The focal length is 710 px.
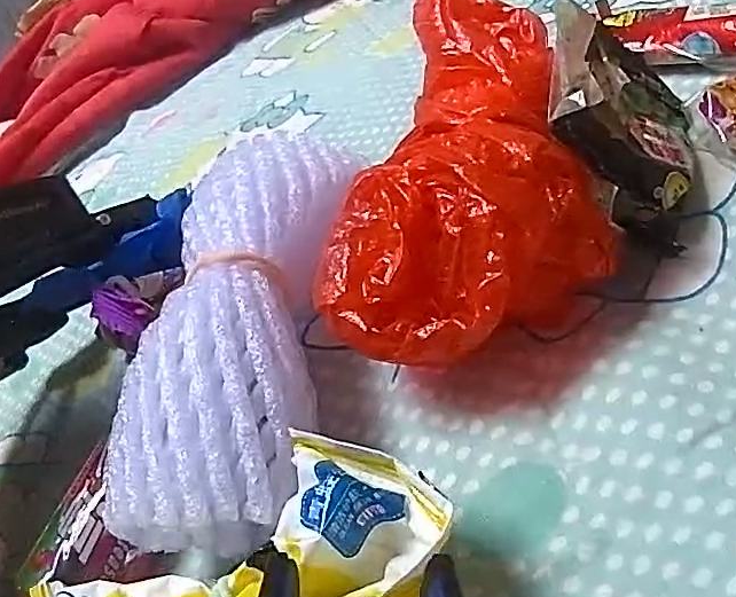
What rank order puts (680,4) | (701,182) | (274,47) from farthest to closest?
(274,47) → (680,4) → (701,182)

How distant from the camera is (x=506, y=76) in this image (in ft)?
0.645

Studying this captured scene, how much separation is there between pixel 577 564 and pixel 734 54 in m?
0.162

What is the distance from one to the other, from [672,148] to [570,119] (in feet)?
0.141

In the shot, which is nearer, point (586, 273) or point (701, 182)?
point (586, 273)

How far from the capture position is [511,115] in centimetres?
18.1

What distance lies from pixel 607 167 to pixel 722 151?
5.3cm

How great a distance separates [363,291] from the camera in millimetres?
155

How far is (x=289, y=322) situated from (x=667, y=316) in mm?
91

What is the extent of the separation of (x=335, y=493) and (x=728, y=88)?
0.160 m

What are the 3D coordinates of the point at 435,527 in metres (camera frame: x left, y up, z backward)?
(-0.012, -0.042, -0.124)

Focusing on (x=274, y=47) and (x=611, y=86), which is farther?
(x=274, y=47)

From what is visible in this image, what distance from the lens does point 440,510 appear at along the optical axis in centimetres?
12.4

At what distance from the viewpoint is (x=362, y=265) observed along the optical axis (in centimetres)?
15.7

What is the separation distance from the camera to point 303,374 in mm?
165

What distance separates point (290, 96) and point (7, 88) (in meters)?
0.401

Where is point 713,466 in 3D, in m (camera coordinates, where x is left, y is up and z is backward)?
(-0.067, -0.031, -0.122)

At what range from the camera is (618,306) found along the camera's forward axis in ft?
0.537

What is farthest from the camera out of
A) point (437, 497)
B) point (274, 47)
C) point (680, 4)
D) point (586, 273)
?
point (274, 47)

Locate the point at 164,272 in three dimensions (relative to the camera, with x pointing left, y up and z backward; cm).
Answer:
(7.2, 1.1, -24.5)

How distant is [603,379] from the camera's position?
151 mm

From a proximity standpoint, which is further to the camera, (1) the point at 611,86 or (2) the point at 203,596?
(1) the point at 611,86

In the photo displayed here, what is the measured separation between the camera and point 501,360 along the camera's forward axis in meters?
0.170
